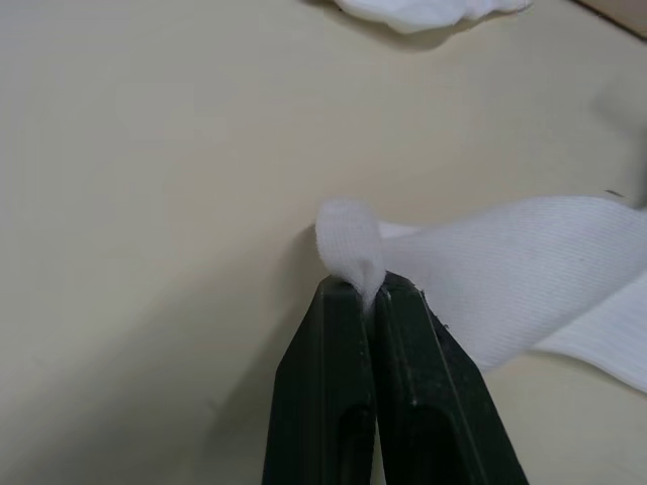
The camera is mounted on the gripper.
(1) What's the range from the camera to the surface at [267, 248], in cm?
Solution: 11.6 centimeters
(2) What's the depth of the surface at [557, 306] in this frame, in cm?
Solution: 10.0 centimeters
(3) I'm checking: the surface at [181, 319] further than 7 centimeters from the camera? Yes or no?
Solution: Yes
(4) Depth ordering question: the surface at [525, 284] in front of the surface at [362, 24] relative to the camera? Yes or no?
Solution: Yes
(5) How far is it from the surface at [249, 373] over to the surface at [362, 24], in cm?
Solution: 19.9 centimeters
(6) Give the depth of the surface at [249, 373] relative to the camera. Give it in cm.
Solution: 9.6 centimeters
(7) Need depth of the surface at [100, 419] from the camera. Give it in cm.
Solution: 8.6 centimeters
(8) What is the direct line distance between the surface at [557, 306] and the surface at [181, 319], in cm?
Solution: 9.6 centimeters
